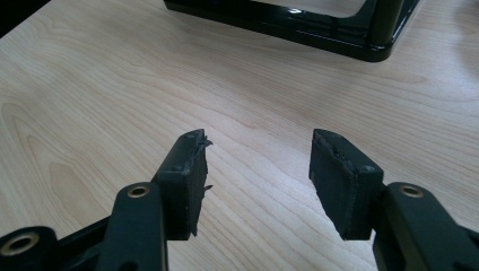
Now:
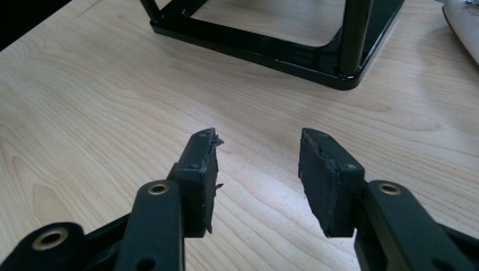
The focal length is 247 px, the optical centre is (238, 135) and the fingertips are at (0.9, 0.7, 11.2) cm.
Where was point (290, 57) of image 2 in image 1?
[315, 29]
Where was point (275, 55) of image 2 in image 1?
[298, 28]
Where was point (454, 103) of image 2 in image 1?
out of view
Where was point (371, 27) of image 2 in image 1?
out of view
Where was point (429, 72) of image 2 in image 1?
[469, 41]
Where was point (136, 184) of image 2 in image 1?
[155, 160]
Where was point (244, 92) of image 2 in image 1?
[266, 66]
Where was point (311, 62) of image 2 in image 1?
[338, 34]
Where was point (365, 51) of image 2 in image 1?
[400, 19]
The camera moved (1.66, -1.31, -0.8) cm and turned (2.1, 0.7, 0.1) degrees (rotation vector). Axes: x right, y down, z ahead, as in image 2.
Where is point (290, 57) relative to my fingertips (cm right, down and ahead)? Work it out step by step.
In image 1: (315, 29)
Lens distortion: small
Without the rotation = (315, 29) rotated by (-2.1, -0.7, -0.1) degrees = (310, 40)
Shift in x = 310 - 290 = 20 px
Pixels from centre = 310 - 238 = 72 px
Depth = (focal length × move right - pixels from centre × move ahead) / shift = (247 × 1.66 - 72 × (-0.8)) / 20 = (410.02 - (-57.6)) / 20 = 467.62 / 20 = 23.4 cm
Right of the camera = (x - centre x) × depth / focal length = (290 - 238) × 23.4 / 247 = 4.9 cm
Down from the camera = (y - centre y) × depth / focal length = (57 - 135) × 23.4 / 247 = -7.4 cm
From the fingertips = (right, down, depth) - fingertips = (4.9, -7.4, 23.4) - (0.9, 0.7, 11.2) = (4.0, -8.1, 12.2) cm
Between the fingers? no
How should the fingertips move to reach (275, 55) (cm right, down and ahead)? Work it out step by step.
In image 1: (298, 28)
Lens distortion: small
Without the rotation = (298, 28) rotated by (-2.1, -0.7, -0.1) degrees = (294, 39)
Shift in x = 294 - 275 = 19 px
Pixels from centre = 294 - 238 = 56 px
Depth = (focal length × move right - pixels from centre × move ahead) / shift = (247 × 1.66 - 56 × (-0.8)) / 19 = (410.02 - (-44.8)) / 19 = 454.82 / 19 = 23.9 cm
Right of the camera = (x - centre x) × depth / focal length = (275 - 238) × 23.9 / 247 = 3.6 cm
Down from the camera = (y - centre y) × depth / focal length = (55 - 135) × 23.9 / 247 = -7.7 cm
From the fingertips = (right, down, depth) - fingertips = (3.6, -7.7, 23.9) - (0.9, 0.7, 11.2) = (2.7, -8.4, 12.7) cm
Between the fingers? no
